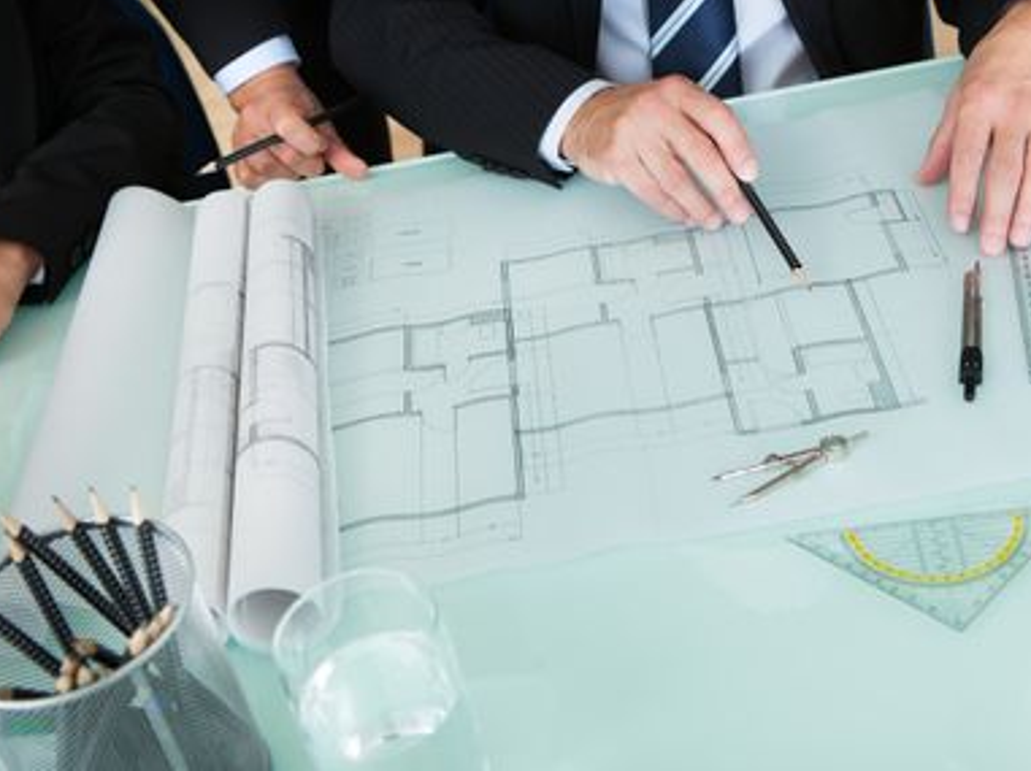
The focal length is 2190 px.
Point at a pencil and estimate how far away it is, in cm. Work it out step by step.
Location: (277, 139)
Edges: (198, 174), (358, 98)
Size in pixels = √((358 − 198)² + (174 − 98)²) = 177 px
Real size ≈ 15.2 cm
Distance = focal length × real size ÷ size in pixels = 2190 × 15.2 ÷ 177 = 188.1 cm
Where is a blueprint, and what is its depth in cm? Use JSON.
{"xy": [677, 353], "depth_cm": 152.9}
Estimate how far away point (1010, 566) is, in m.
1.36
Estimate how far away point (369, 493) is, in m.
1.47
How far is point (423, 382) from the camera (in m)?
1.55
